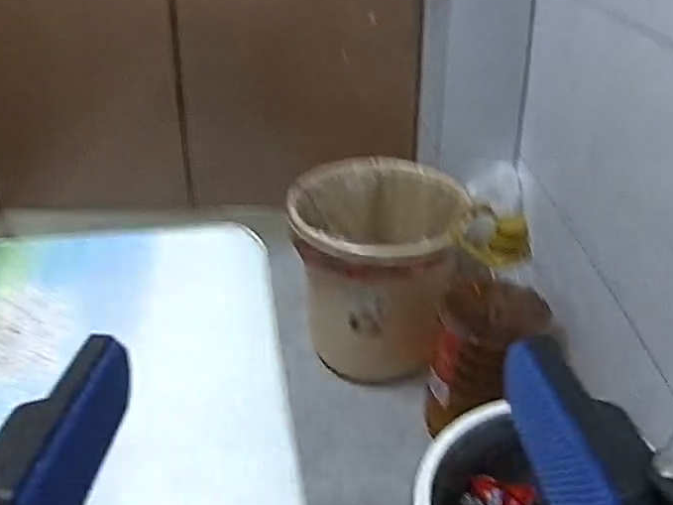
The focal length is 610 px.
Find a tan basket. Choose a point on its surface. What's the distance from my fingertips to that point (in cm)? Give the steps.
Where the fingertips would meet: at (319, 336), depth ≈ 13.1 cm
Tan basket: at (369, 222), depth ≈ 101.5 cm
Ahead = object depth - fingertip depth = 101.5 - 13.1 = 88.4 cm
Right of the fingertips ≈ 8.2 cm
Down from the fingertips ≈ 4.1 cm
Distance = sqrt(ahead^2 + right^2 + down^2) = sqrt(88.4^2 + 8.2^2 + 4.1^2) = 88.9 cm
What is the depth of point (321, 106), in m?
1.148
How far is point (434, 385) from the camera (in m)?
0.795
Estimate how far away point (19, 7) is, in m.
1.037
